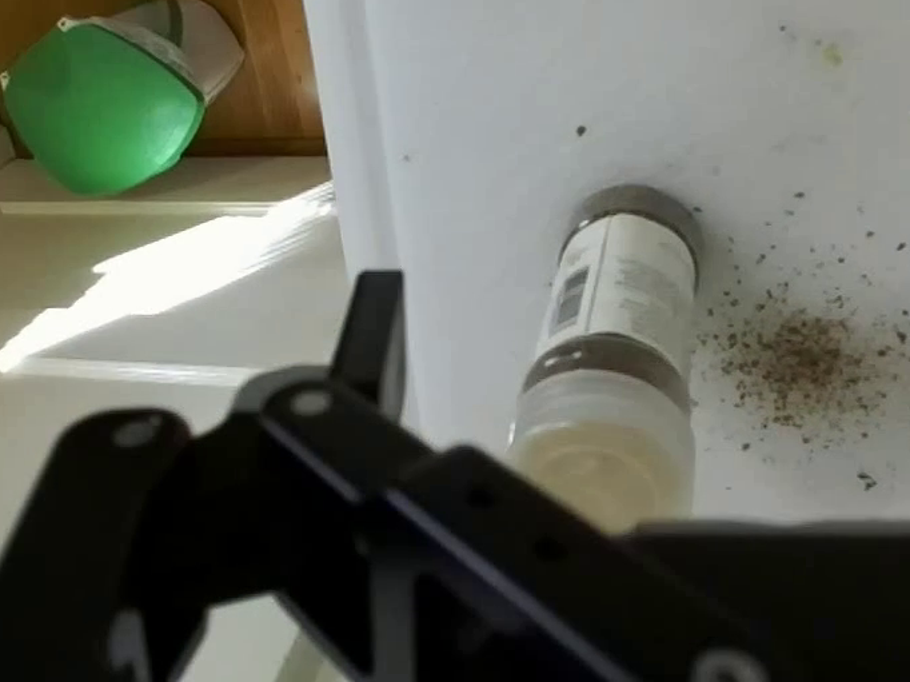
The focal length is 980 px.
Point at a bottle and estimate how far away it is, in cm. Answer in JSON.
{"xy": [599, 443], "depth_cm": 22.0}
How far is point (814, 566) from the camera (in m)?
0.091
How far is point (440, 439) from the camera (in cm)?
38.6
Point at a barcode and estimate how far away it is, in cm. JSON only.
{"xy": [570, 299], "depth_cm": 26.4}
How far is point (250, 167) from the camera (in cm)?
152.2
